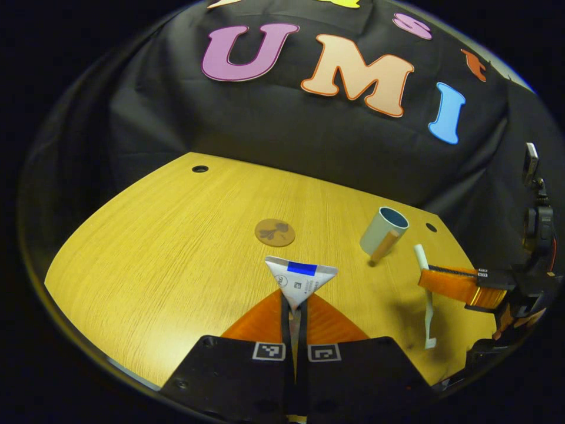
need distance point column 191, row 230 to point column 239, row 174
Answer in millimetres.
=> approx. 300 millimeters
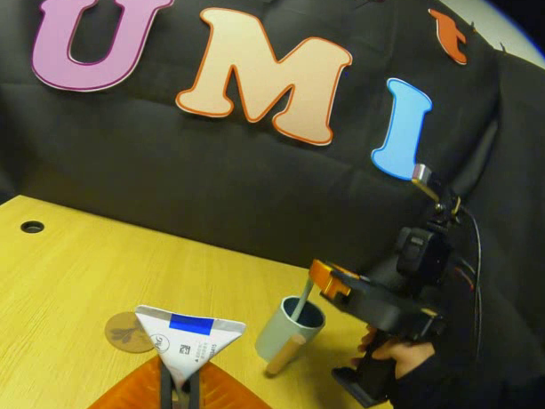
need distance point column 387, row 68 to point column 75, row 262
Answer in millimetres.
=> approx. 831 millimeters
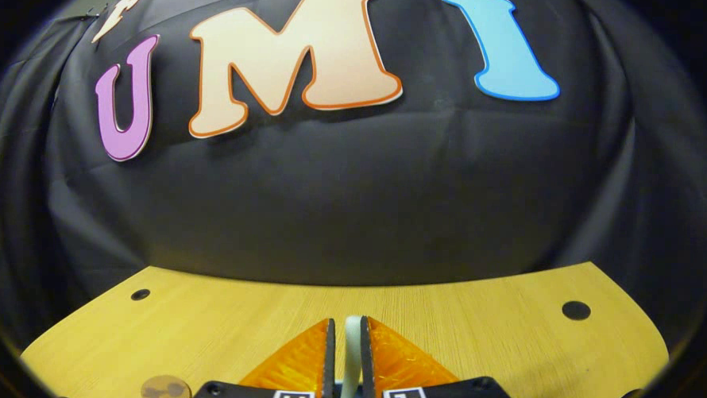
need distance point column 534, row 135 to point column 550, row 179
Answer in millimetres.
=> approx. 92 millimeters
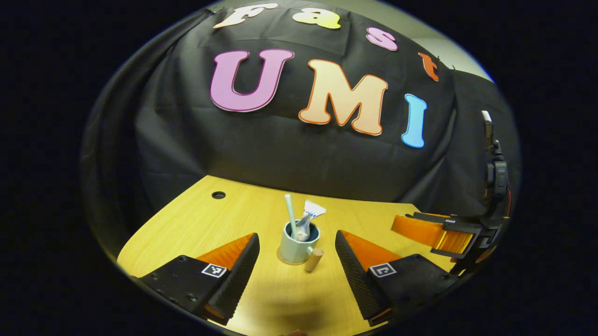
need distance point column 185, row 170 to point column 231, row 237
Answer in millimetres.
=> approx. 444 millimeters
